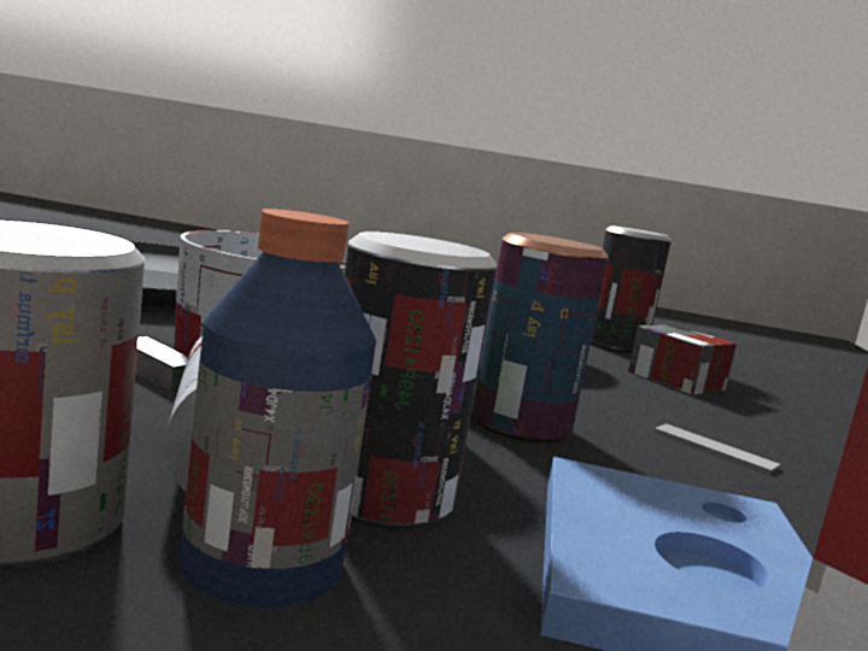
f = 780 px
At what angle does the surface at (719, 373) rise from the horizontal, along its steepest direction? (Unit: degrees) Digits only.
90
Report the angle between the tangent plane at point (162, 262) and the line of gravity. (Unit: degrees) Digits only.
68
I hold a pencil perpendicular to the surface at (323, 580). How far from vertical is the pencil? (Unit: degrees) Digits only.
90
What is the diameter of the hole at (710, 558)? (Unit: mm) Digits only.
46
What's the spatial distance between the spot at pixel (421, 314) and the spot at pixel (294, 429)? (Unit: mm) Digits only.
82
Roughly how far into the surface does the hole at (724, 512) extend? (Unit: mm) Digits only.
5
